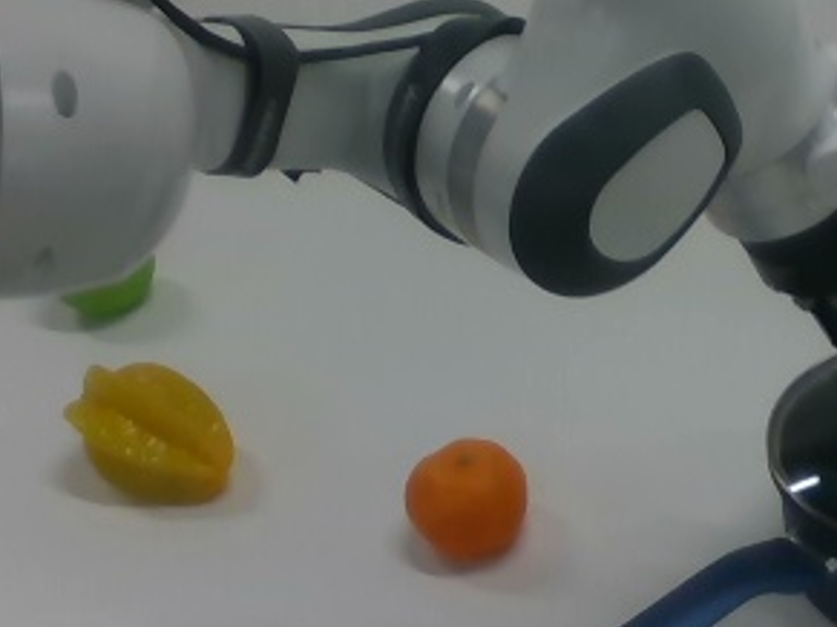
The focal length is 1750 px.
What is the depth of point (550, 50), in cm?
69.3
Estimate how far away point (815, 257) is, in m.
0.810
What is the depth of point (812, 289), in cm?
82.7
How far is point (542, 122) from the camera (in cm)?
68.7
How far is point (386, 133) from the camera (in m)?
0.756
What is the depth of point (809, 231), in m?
0.802
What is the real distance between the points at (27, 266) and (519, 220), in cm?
20.3
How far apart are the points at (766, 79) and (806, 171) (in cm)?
5.3
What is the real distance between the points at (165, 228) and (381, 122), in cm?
17.7
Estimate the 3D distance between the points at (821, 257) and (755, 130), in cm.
9.1
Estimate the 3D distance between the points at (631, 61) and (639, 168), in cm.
4.3
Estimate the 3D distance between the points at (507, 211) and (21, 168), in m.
0.211
